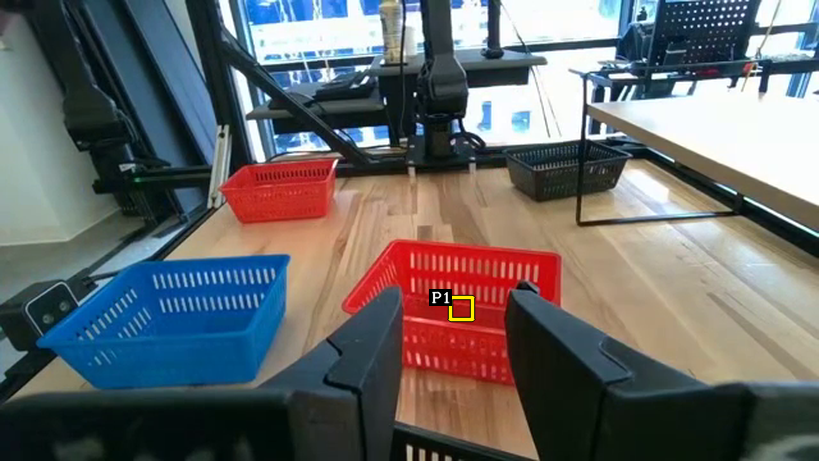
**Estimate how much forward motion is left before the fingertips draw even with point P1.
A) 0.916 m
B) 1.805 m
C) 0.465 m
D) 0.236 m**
D

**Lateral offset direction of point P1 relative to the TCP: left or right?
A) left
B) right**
B

